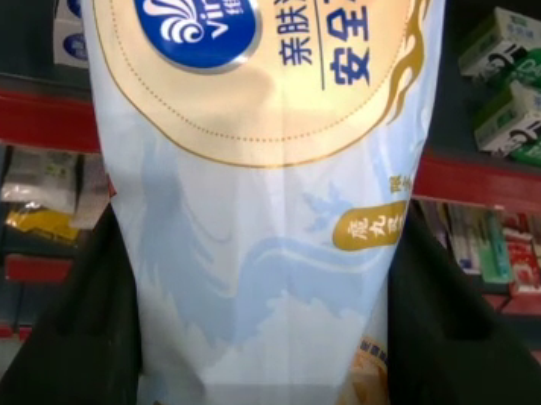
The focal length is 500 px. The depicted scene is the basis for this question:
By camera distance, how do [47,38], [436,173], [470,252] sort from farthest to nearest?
1. [470,252]
2. [436,173]
3. [47,38]

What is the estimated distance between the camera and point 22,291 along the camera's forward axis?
98.6 centimetres

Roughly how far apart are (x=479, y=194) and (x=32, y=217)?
563 mm

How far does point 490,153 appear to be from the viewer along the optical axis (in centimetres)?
45.4

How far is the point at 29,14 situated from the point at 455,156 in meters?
0.352

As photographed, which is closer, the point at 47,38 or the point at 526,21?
the point at 47,38

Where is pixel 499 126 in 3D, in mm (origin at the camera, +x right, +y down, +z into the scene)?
(186, -62, 435)

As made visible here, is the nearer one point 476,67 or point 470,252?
point 476,67

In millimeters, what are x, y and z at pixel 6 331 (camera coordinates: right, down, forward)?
(-551, 272, 976)

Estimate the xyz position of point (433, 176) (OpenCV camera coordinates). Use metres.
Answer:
(0.137, -0.021, 0.442)

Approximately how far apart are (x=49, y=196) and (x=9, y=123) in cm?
37.9

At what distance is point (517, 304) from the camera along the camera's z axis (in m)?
0.975

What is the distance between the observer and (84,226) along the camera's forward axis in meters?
0.683

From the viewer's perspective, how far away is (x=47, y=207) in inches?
26.49

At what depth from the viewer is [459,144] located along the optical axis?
445 millimetres

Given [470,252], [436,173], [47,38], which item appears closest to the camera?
[47,38]

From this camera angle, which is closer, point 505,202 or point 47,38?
point 47,38

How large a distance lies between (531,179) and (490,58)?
4.49 inches

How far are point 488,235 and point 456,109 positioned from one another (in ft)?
1.920

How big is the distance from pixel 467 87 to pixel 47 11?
1.191 ft

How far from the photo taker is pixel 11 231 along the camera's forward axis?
66.7cm

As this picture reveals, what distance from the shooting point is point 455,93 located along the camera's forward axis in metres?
0.468

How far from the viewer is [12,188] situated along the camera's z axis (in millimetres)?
651
